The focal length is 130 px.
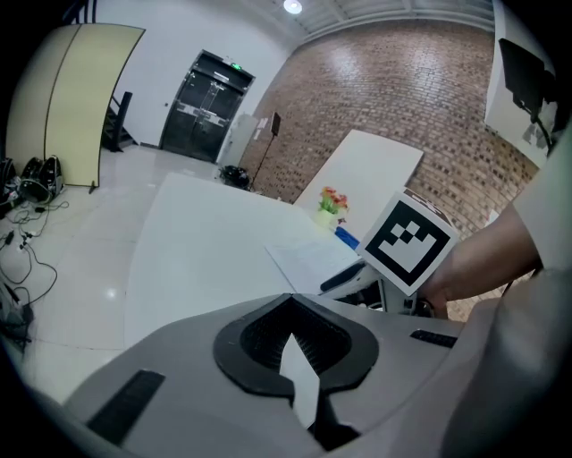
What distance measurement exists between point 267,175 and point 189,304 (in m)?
2.80

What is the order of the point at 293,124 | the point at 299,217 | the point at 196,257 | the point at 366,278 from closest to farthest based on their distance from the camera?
the point at 366,278 < the point at 196,257 < the point at 299,217 < the point at 293,124

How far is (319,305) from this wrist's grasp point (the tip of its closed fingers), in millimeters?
26

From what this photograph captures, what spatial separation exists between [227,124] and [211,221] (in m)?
5.21

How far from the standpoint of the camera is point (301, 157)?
6.630 ft

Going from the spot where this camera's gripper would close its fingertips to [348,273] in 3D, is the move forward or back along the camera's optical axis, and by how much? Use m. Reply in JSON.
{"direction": "forward", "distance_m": 0.101}

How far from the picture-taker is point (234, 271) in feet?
0.63

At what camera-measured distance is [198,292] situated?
0.442 ft

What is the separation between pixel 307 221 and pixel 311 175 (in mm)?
1471

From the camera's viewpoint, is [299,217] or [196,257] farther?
[299,217]

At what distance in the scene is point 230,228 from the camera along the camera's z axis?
0.28 metres

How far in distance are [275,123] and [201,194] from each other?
101.05 inches

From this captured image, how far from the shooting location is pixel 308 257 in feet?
1.12

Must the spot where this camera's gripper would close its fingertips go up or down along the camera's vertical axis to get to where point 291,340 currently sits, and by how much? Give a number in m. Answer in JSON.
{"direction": "down", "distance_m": 0.090}

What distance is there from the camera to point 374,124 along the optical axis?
1.22 metres

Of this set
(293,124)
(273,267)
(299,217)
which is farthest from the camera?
(293,124)

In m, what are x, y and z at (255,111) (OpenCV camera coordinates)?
(-1.155, -3.965, 3.676)

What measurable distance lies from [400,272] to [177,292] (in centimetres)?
22.5

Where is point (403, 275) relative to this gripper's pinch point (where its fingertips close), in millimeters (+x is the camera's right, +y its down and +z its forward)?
(89, -13, -19)

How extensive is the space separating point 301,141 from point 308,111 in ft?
2.22

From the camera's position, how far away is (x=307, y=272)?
280 mm

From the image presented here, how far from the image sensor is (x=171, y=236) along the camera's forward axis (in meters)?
0.17

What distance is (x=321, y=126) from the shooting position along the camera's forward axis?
1.78 m

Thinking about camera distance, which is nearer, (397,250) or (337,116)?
(397,250)

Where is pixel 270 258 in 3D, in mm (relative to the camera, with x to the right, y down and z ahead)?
(-37, 60, 263)

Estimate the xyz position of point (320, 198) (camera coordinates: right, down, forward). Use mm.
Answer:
(337, -323, 1420)

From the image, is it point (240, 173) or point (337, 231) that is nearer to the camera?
point (337, 231)
